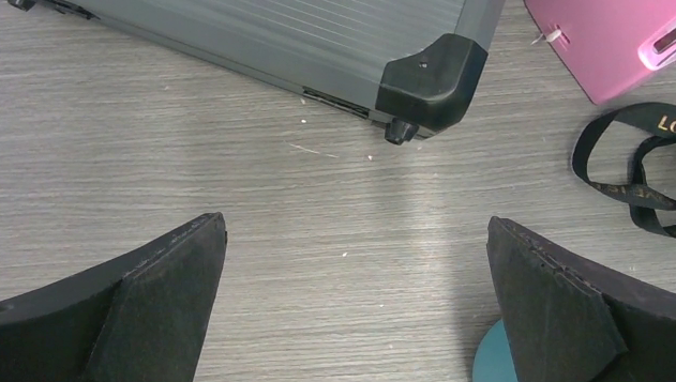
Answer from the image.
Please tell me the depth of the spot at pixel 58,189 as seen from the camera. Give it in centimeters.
approx. 35.4 cm
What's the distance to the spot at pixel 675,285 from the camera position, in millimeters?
approx. 328 mm
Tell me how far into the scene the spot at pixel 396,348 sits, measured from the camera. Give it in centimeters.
approx. 34.0 cm
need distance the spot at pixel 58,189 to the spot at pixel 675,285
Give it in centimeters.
approx. 46.2 cm
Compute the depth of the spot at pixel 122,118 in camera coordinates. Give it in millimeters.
approx. 351 mm
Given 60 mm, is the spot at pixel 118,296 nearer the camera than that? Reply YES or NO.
NO
